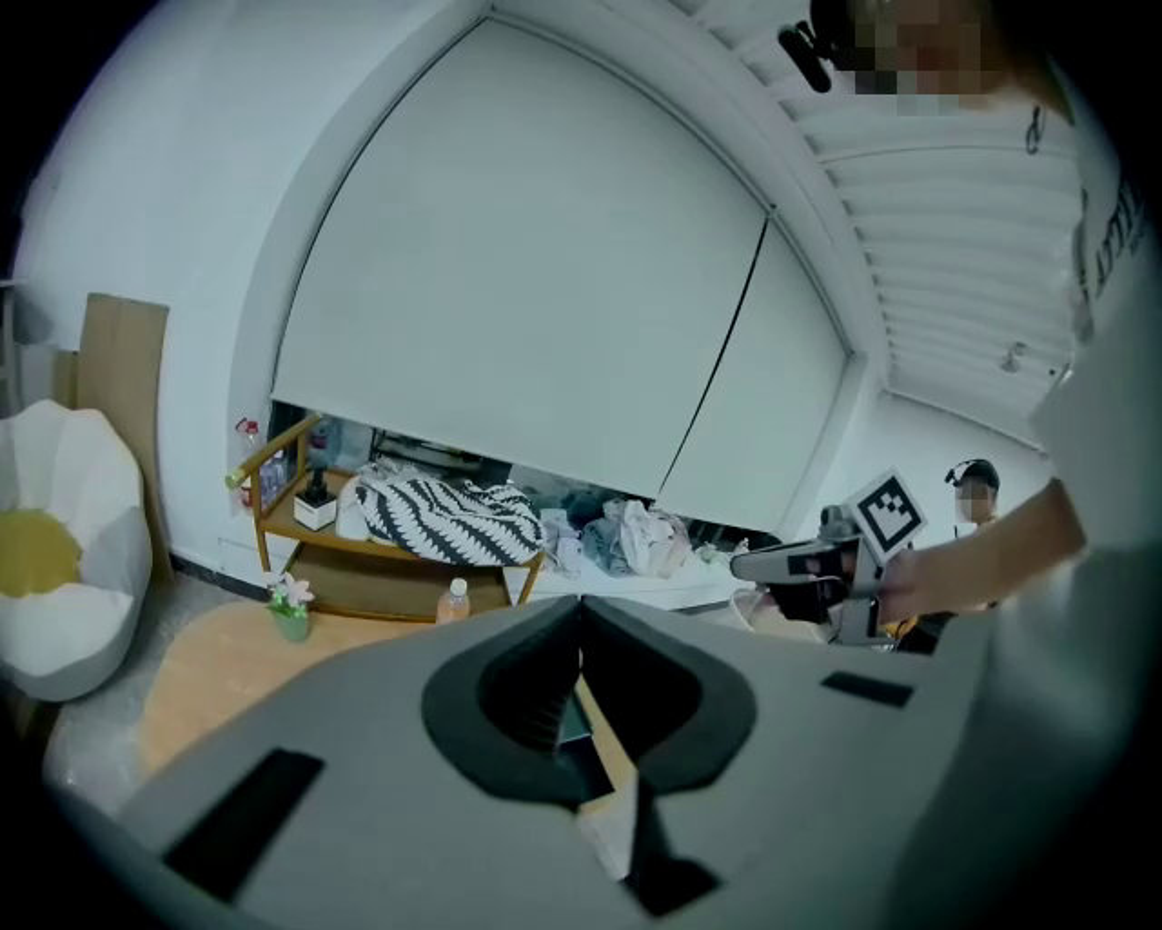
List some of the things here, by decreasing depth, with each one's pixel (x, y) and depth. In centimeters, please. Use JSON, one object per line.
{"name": "white window blind", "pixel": [754, 436], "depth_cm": 166.4}
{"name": "pile of clothes", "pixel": [620, 536], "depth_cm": 134.1}
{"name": "black and white blanket", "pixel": [434, 520], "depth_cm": 54.9}

